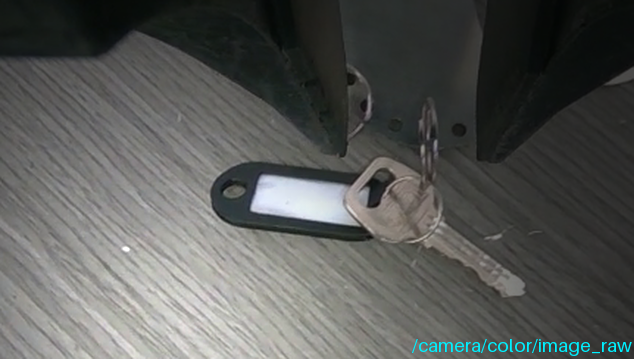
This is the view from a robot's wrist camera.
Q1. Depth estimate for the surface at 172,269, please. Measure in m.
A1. Approx. 0.176m

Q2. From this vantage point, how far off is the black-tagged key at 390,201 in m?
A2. Approx. 0.168m

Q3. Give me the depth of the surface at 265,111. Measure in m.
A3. Approx. 0.187m

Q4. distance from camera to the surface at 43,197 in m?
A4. Approx. 0.187m

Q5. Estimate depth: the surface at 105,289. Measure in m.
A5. Approx. 0.177m

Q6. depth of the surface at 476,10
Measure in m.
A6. Approx. 0.188m

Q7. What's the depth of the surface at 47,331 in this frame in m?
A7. Approx. 0.176m

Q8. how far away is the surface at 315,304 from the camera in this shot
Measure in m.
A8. Approx. 0.169m

